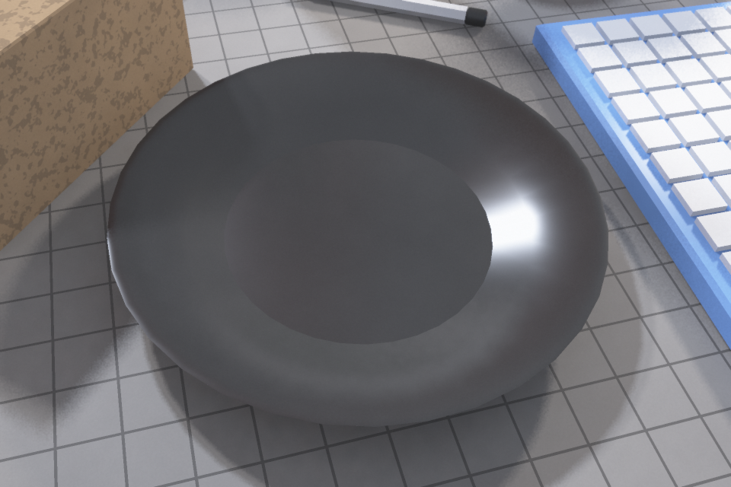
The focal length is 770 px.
Please report the distance between the lens and the plate at pixel (358, 239). Tell me briefly. -> The plate at pixel (358, 239) sits 0.310 m from the camera.
Less than 0.2 m between the lens and point (140, 33)? -> No.
Estimate depth: point (228, 129). Tell me briefly. -> Seen from the camera, point (228, 129) lies at a depth of 0.335 m.
In the actual world, point (154, 111) is how far from the plate at pixel (358, 239)? Tell me briefly. -> A string stretched from point (154, 111) to the plate at pixel (358, 239) would measure 0.125 m.
how far is point (334, 228) from point (209, 213) in real life
Tell me briefly. -> The real-world distance between point (209, 213) and point (334, 228) is approximately 0.051 m.
